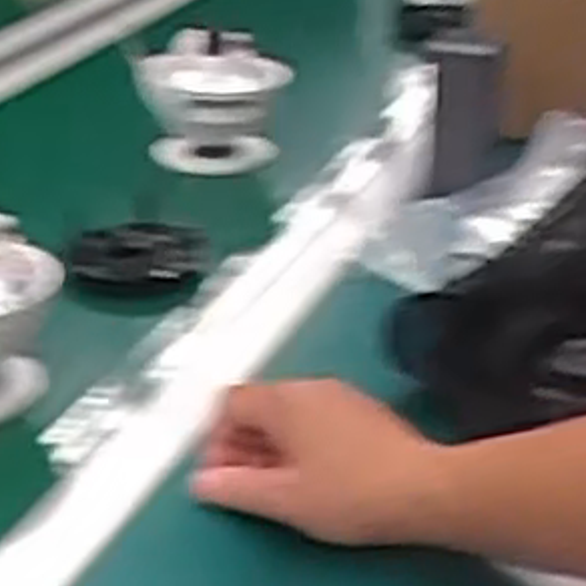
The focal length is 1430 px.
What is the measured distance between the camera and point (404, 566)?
69.8 centimetres

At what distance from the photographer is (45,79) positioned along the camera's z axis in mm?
1548

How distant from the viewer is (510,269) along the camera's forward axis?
864 mm

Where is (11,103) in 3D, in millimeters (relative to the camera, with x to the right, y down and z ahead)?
(-284, -192, 1424)

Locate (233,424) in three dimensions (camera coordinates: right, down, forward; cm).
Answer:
(-3.0, 6.7, 73.4)

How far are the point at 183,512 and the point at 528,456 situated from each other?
0.613 ft

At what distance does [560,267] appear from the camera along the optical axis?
2.858 feet

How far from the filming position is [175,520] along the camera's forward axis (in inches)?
28.35

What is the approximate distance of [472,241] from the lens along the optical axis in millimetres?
1038

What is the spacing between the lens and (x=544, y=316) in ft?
2.791

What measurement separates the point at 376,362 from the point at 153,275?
22.8cm

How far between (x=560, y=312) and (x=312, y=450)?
8.91 inches

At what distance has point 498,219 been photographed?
98.5 centimetres

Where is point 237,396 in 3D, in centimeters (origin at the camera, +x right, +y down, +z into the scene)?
(-2.8, 5.2, 73.2)

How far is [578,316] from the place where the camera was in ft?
2.809

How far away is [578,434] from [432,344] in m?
0.213

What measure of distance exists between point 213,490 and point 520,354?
0.702 feet
